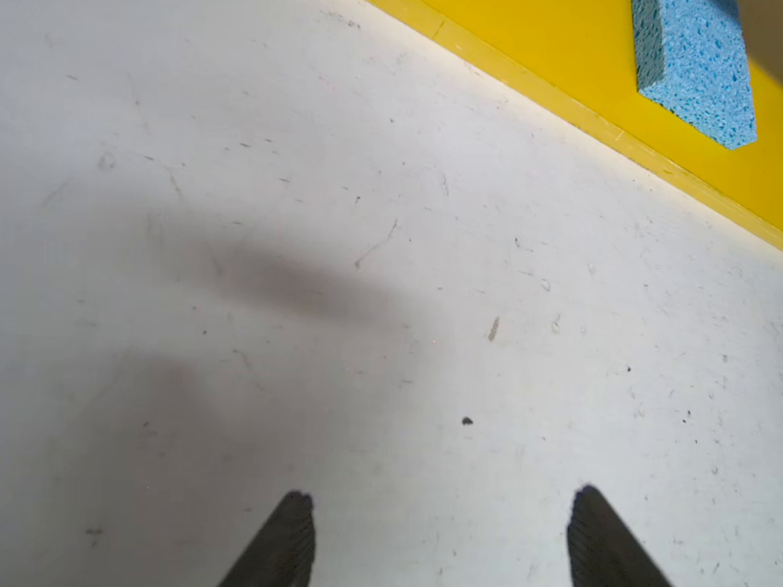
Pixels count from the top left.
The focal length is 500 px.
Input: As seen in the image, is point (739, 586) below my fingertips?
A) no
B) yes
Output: B
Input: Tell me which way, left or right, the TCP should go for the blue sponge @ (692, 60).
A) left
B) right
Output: B
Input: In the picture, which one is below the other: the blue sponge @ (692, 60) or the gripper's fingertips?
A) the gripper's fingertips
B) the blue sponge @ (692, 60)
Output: A
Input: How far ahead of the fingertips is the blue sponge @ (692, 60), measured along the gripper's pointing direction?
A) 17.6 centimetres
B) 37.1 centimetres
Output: A
